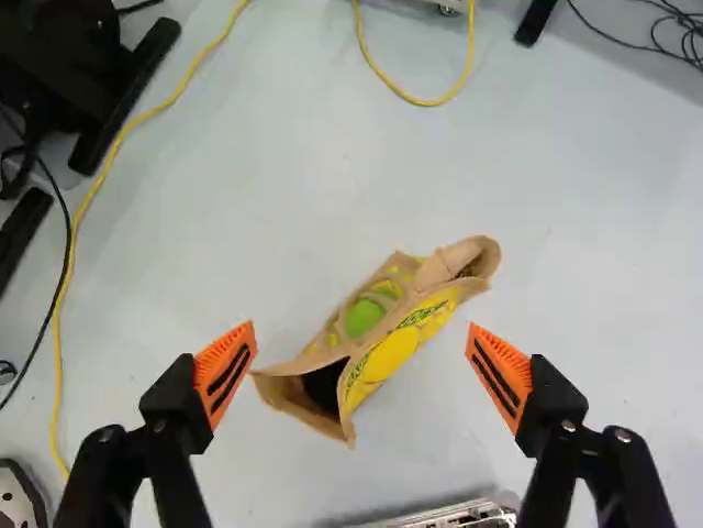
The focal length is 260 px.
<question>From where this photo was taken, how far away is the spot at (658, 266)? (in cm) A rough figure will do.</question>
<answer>About 70 centimeters</answer>
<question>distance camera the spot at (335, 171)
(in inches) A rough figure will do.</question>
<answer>About 30 inches</answer>
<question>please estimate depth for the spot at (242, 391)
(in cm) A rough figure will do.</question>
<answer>About 71 centimeters</answer>
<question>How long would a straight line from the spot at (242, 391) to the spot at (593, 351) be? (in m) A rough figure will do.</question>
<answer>About 0.94 meters</answer>
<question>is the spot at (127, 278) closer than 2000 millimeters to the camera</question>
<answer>Yep</answer>
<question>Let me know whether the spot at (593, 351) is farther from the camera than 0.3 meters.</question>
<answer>Yep</answer>
